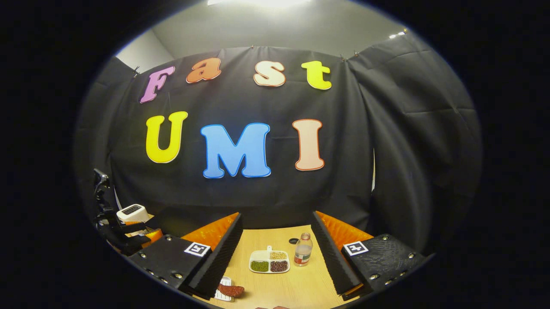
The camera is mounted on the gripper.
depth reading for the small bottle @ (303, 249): 355 millimetres
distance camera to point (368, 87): 652 millimetres
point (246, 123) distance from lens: 659 millimetres
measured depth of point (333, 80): 737 millimetres
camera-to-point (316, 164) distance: 705 millimetres
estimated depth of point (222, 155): 649 millimetres
